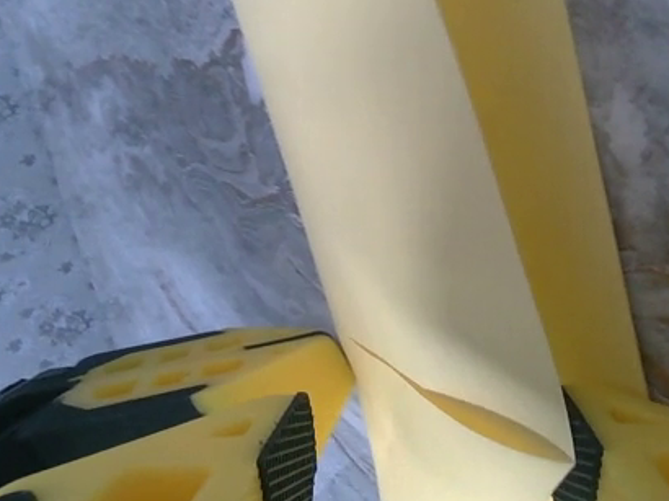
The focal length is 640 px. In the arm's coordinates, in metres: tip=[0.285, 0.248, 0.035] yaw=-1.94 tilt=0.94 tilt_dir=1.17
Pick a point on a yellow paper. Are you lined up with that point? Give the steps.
Yellow paper: at (421, 270)
Spot straight below the gripper: (495, 380)
Offset right in the picture: about -0.019 m
Offset up in the picture: about 0.012 m
Picture right, in the arm's axes = (cos(yaw), sin(yaw)) = (cos(-1.94), sin(-1.94)) = (-0.361, -0.933)
Picture up, in the arm's axes = (-sin(yaw), cos(yaw)) = (0.933, -0.361)
Move = offset right * picture right + offset up * picture up = -0.019 * (-0.361, -0.933) + 0.012 * (0.933, -0.361) = (0.018, 0.013) m
Goal = tip + move = (0.285, 0.248) + (0.018, 0.013) = (0.303, 0.261) m
Distance to move = sqrt(0.018^2 + 0.013^2) = 0.022 m
Lined up (within 0.02 m)? 0.022 >= 0.02, so no
